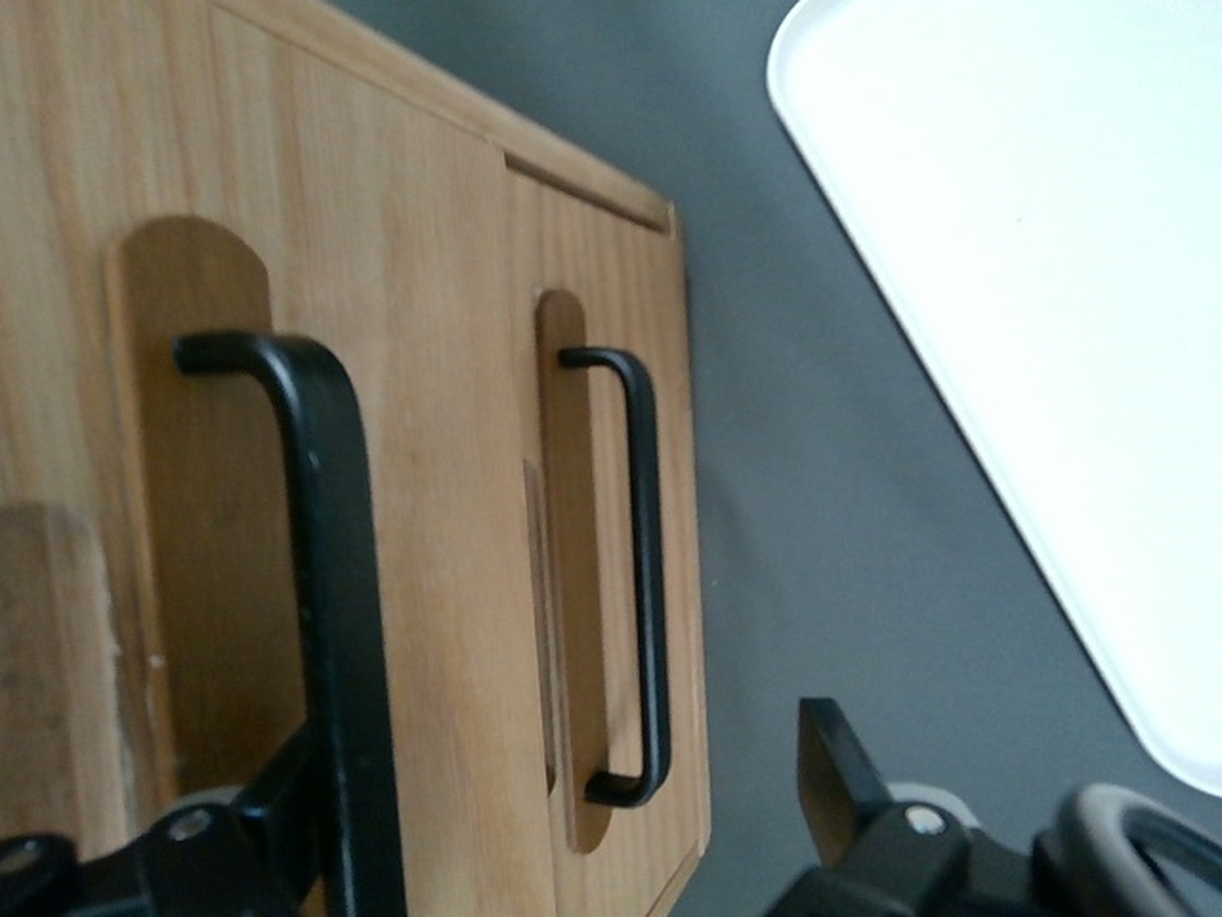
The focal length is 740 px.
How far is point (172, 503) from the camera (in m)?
0.135
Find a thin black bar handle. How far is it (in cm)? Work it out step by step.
Position in the image: (308, 386)
Edge pixels: (253, 334), (402, 877)
Size in the image = sqrt((402 - 253)^2 + (877 - 334)^2) = 563 px
True size ≈ 9.8 cm
Depth = focal length * true size / size in the image = 740 * 9.8 / 563 = 12.9 cm
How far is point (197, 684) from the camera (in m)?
0.136
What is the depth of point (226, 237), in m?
0.148
